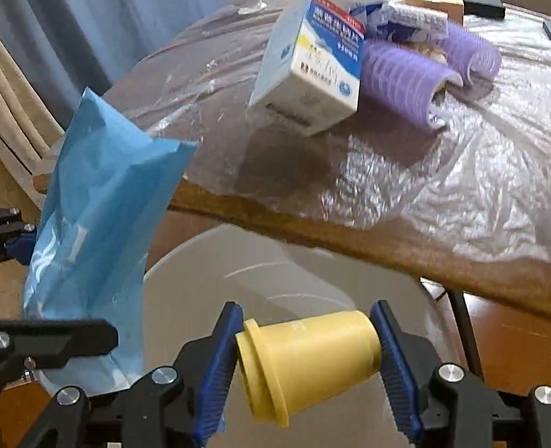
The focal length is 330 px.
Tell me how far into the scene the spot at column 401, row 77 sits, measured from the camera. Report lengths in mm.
roughly 168 mm
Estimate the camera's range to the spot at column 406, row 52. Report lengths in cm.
roughly 17.3 cm
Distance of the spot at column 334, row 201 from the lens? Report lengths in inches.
roughly 6.8 in
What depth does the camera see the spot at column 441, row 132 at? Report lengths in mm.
roughly 183 mm
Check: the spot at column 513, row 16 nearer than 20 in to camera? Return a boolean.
true
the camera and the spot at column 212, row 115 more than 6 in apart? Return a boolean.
true
